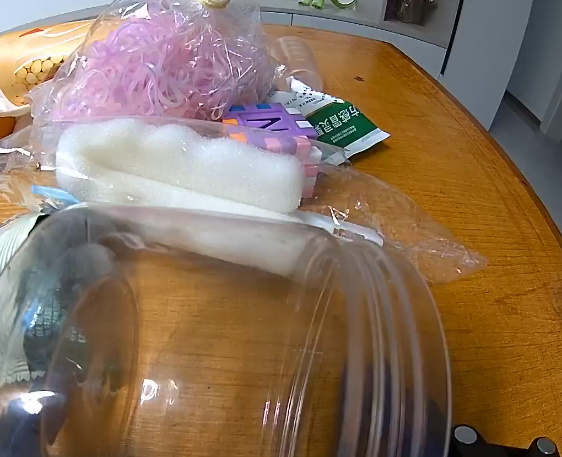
**Tell me how far into the scene point x=236, y=445 sits, measured from the camera. Answer in inches.**
About 3.4 inches from the camera.

**Distance between point x=61, y=15 and point x=140, y=363 please
Answer in inches.**
About 57.1 inches apart.

**Roughly how far is point x=468, y=416 from point x=182, y=419 in the actual scene? Answer in inches.**
Straight line: 4.2 inches.

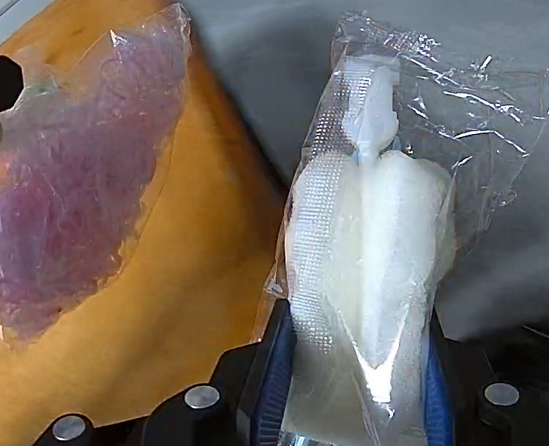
**Tell me how far into the scene point x=528, y=426 sits, measured from the camera. Answer in inches.**
About 2.5 inches from the camera.

**Distance between point x=207, y=178 and point x=274, y=350 please
Answer in inches.**
About 7.4 inches apart.

**Roughly how far is point x=397, y=426 from point x=454, y=298 in the actual scene? Answer in inches.**
Straight line: 21.0 inches.

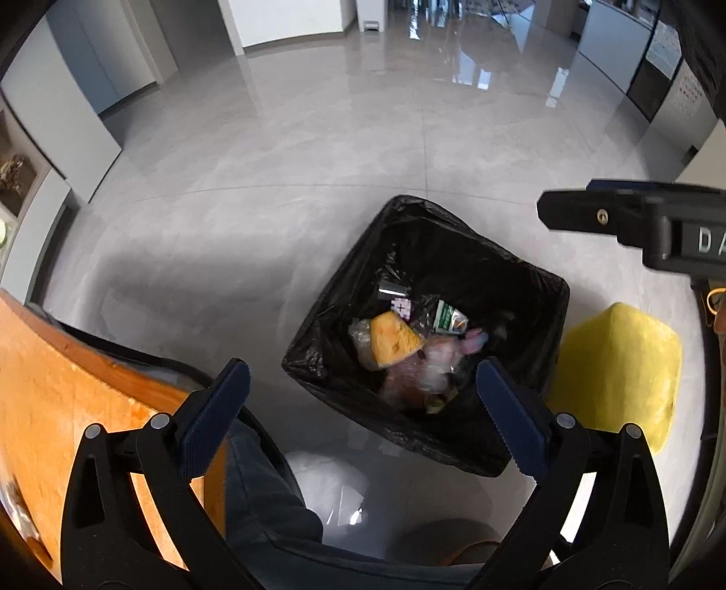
**Tell me how far into the scene point x=283, y=272 sits, measured from the camera. Answer in inches.**
About 24.4 inches from the camera.

**Distance between point x=447, y=318 and point x=468, y=518 please
Answer in inches.**
About 16.6 inches apart.

**Roughly how far is point x=205, y=168 from point x=138, y=272 in the actual scene? Answer in inches.**
Straight line: 16.8 inches.

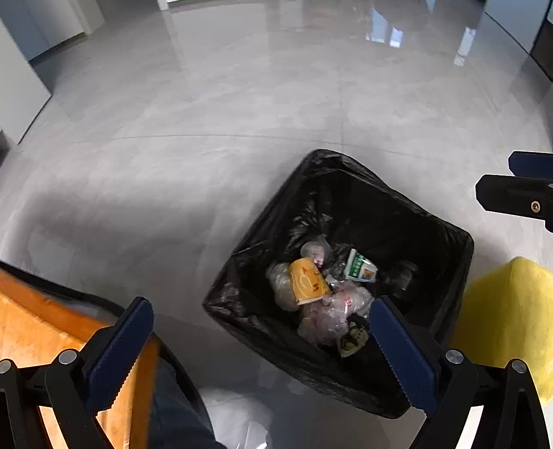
**Tell me how far into the scene point x=81, y=413 sits, measured from the camera. Answer in inches.**
About 1.5 inches from the camera.

**Distance between point x=212, y=349 and point x=81, y=413 please
Answer in inches.**
About 20.3 inches apart.

**Roughly how far is point x=76, y=369 from point x=230, y=239 in the actual scene? Answer in inches.**
Straight line: 21.4 inches.

